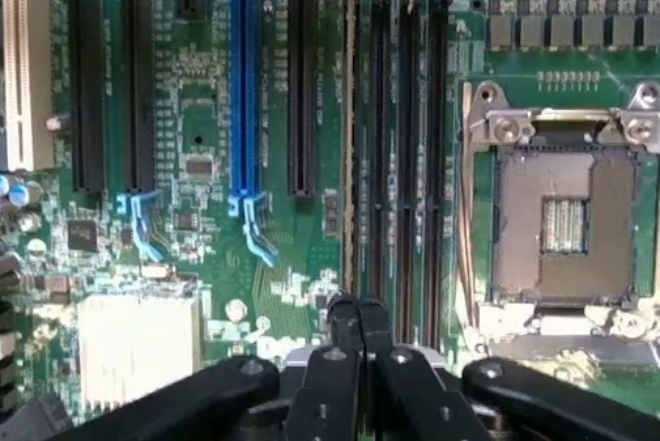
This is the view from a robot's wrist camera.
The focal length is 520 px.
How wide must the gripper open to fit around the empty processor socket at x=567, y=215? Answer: 0.049 m
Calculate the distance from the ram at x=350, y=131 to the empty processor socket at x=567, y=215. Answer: 0.085 m
